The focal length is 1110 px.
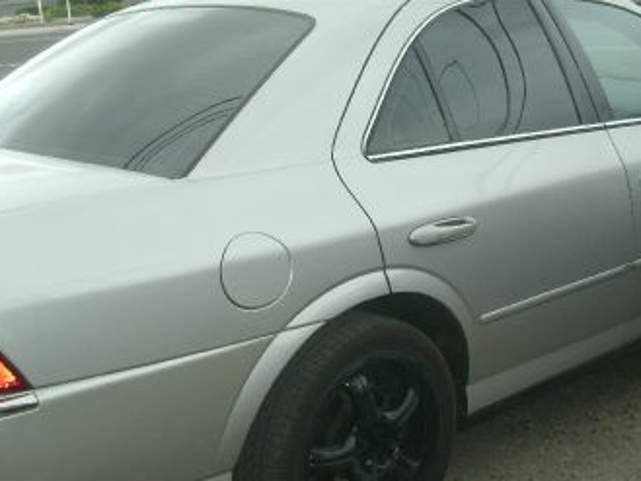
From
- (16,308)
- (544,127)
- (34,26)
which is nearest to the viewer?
(16,308)

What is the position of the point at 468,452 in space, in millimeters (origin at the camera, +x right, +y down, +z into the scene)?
(503, 721, 3717)

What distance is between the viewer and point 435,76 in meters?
3.19

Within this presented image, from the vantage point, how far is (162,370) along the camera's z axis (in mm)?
2408

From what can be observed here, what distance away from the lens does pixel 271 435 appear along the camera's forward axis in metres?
2.62

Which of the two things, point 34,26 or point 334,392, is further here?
point 34,26

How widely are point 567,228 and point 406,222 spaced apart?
28.5 inches

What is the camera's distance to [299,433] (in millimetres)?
2646

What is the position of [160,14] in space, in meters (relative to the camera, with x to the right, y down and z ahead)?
(-0.50, -0.70, 3.50)

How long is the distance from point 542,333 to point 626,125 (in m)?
0.81

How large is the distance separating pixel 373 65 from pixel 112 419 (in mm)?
1235

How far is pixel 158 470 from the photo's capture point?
2465 millimetres

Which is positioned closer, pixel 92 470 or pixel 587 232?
pixel 92 470

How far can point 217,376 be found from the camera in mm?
2501

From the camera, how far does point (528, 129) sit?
11.1 feet

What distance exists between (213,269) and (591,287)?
1519 millimetres

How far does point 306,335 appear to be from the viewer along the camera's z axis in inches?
104

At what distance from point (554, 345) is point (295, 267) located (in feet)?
3.93

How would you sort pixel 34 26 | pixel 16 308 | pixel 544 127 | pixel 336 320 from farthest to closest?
pixel 34 26 → pixel 544 127 → pixel 336 320 → pixel 16 308

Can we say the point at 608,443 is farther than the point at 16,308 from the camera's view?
Yes

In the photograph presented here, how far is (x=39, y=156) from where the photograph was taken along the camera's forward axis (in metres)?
2.92

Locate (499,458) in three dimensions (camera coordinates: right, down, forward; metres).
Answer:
(0.60, 0.73, 3.66)

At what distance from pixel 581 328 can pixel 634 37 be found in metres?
1.16
